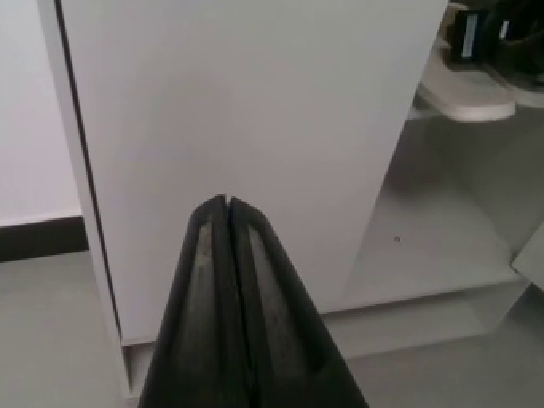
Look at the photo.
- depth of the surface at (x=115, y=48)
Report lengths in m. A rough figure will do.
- The estimated depth of the surface at (x=115, y=48) from the camera is 0.27 m.
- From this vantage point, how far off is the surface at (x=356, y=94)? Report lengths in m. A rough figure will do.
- From the viewpoint of this photo, the surface at (x=356, y=94) is 0.35 m away.
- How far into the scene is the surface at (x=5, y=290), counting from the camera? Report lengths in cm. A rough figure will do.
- From the viewpoint of this photo, the surface at (x=5, y=290) is 62 cm away.
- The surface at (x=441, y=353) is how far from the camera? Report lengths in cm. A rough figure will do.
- The z-distance from the camera to the surface at (x=441, y=353) is 68 cm.
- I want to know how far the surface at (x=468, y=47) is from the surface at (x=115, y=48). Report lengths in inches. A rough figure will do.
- The distance of the surface at (x=468, y=47) from the surface at (x=115, y=48) is about 11 in.
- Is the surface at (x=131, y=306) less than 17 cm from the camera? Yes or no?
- no
